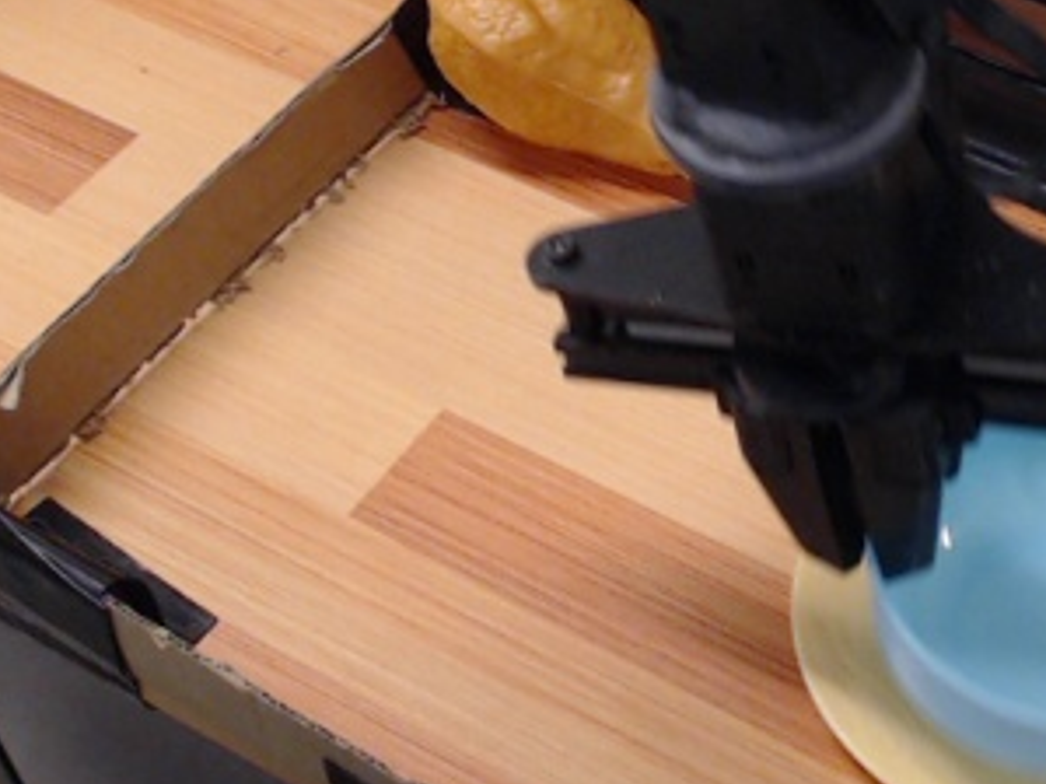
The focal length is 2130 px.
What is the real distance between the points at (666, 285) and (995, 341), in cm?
5.5
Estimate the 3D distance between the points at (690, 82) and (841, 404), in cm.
7.8
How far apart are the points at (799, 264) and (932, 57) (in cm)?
4.0
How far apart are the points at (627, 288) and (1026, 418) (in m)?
0.068
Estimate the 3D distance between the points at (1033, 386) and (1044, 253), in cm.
2.2
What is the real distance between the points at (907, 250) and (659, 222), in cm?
4.9
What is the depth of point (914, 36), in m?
0.288
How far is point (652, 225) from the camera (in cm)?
35.3
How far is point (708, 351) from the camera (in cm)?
35.7
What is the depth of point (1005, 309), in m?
0.330
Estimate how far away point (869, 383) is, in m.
0.349
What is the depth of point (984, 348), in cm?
32.8
